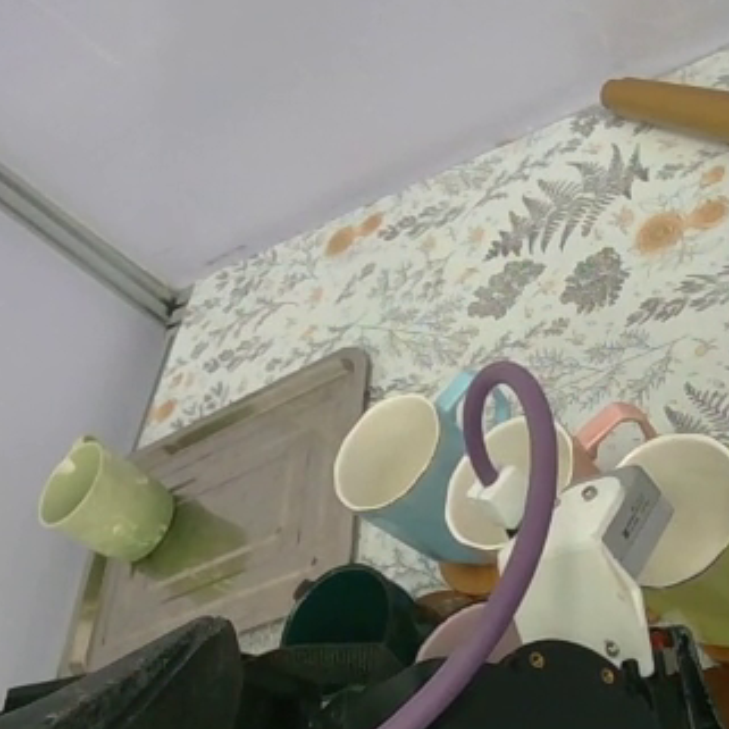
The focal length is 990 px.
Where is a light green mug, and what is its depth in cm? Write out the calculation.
Location: (105, 505)
Edge pixels: (53, 471), (159, 542)
Span in pixels = √((159 − 53)² + (542 − 471)²) = 128 px
Physical span ≈ 11.8 cm
Distance from the camera = focal length × physical span ÷ span in pixels = 990 × 11.8 ÷ 128 = 91.3 cm
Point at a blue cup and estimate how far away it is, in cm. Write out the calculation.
Location: (400, 453)
Edge pixels: (398, 397), (417, 548)
Span in pixels = √((417 − 398)² + (548 − 397)²) = 152 px
Physical span ≈ 9.5 cm
Distance from the camera = focal length × physical span ÷ span in pixels = 990 × 9.5 ÷ 152 = 61.9 cm
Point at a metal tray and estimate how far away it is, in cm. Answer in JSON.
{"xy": [266, 528], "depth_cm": 84.0}
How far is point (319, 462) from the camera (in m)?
0.840
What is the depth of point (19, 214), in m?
1.046
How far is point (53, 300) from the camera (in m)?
1.073
